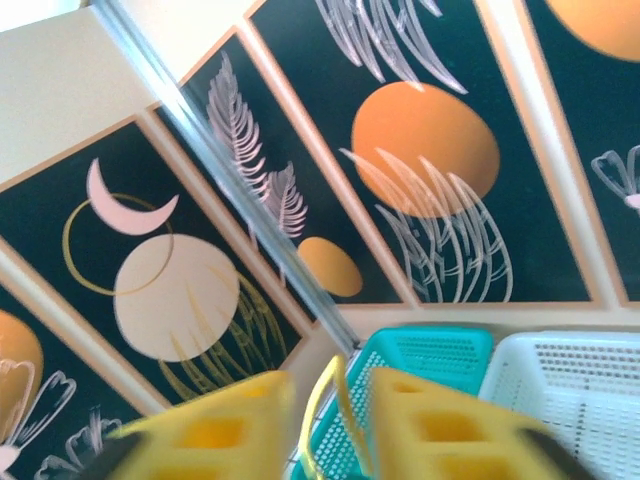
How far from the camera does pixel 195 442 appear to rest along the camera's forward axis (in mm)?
72

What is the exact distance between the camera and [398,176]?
0.644m

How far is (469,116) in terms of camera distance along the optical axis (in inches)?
20.37

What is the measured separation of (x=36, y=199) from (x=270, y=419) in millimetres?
745

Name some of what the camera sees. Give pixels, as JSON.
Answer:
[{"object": "yellow cable", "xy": [309, 428]}]

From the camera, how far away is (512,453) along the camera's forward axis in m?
0.057

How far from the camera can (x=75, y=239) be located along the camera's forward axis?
2.229 ft

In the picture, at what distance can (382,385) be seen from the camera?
81 millimetres

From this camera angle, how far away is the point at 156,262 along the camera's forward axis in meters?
0.768

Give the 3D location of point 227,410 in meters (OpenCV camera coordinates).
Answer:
(-0.017, 0.030, 0.072)

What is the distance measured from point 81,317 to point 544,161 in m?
0.754

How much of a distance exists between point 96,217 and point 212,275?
0.249 m

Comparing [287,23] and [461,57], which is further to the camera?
[287,23]

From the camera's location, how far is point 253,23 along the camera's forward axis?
0.610 meters

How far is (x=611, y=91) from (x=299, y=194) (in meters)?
0.534

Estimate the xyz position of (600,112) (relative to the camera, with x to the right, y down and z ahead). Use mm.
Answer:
(312, -146, 434)

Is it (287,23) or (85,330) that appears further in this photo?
(85,330)

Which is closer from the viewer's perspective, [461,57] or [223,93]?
[461,57]
